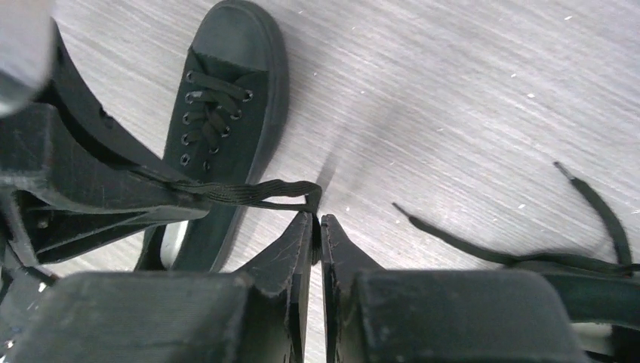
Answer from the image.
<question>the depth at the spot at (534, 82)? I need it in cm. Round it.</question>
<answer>26 centimetres</answer>
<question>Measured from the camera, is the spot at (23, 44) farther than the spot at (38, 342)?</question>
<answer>yep</answer>
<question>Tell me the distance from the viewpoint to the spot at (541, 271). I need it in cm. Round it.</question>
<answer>25 centimetres</answer>
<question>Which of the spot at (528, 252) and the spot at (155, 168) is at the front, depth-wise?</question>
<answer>the spot at (155, 168)</answer>
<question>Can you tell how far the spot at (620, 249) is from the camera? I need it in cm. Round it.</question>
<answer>26 centimetres</answer>
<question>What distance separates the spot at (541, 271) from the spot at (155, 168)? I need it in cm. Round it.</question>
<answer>27 centimetres</answer>
